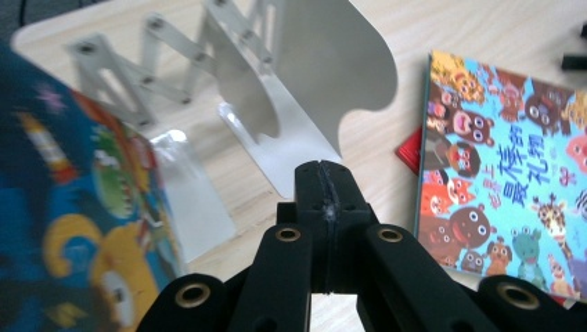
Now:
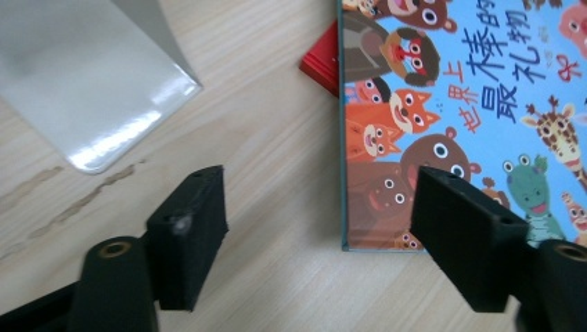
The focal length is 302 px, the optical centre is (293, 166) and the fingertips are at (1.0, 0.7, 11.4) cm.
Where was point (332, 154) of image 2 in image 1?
[409, 207]
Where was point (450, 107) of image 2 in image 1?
[483, 192]
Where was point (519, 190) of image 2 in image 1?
[520, 247]
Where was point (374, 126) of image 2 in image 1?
[437, 197]
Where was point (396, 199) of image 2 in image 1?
[444, 239]
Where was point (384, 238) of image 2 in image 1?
[435, 258]
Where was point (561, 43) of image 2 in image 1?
[565, 160]
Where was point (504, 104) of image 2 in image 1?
[518, 194]
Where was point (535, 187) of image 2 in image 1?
[530, 247]
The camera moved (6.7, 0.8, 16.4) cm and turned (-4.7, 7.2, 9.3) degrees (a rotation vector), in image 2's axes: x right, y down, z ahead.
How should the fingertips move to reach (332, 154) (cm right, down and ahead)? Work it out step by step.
In image 1: (409, 207)
Lens distortion: small
Without the rotation = (409, 207) rotated by (4.7, -7.2, -9.3) degrees = (370, 166)
Parallax in x = 370 − 332 = 38 px
Pixels from centre = 370 − 293 = 77 px
Depth = (focal length × move right − pixels from centre × move ahead) ÷ parallax = (302 × 6.7 − 77 × 16.4) ÷ 38 = (2023.4 − 1262.8) ÷ 38 = 760.6 ÷ 38 = 20.0 cm
Right of the camera = (x − centre x) × depth ÷ focal length = (332 − 293) × 20.0 ÷ 302 = 2.6 cm
Down from the camera = (y − centre y) × depth ÷ focal length = (154 − 166) × 20.0 ÷ 302 = -0.8 cm
Offset = (right, down, depth) − fingertips = (2.6, -0.8, 20.0) − (1.0, 0.7, 11.4) = (1.6, -1.5, 8.6) cm
Between the fingers? no
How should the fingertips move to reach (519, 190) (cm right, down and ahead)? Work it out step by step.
In image 1: (520, 247)
Lens distortion: small
Without the rotation = (520, 247) rotated by (4.7, -7.2, -9.3) degrees = (470, 185)
Parallax in x = 470 − 519 = -49 px
Pixels from centre = 470 − 293 = 177 px
Depth = (focal length × move right − pixels from centre × move ahead) ÷ parallax = (302 × 6.7 − 177 × 16.4) ÷ (-49) = (2023.4 − 2902.8) ÷ (-49) = -879.4 ÷ (-49) = 17.9 cm
Right of the camera ≈ 13.6 cm
Down from the camera ≈ 1.5 cm
Offset = (right, down, depth) − fingertips = (13.6, 1.5, 17.9) − (1.0, 0.7, 11.4) = (12.6, 0.8, 6.5) cm
Between the fingers? no
